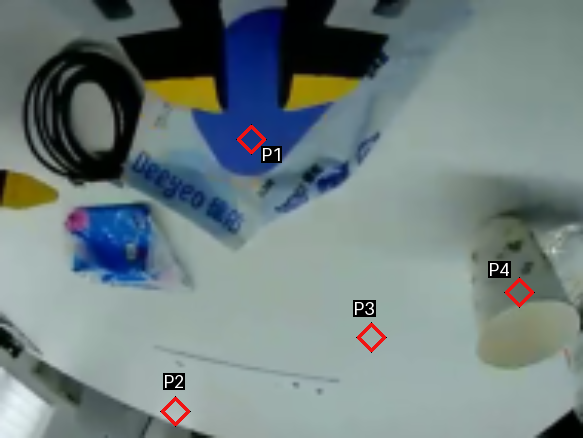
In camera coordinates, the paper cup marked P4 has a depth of 12 centimetres.
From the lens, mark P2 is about 72 centimetres away.
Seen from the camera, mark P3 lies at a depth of 29 centimetres.
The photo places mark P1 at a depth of 18 centimetres.
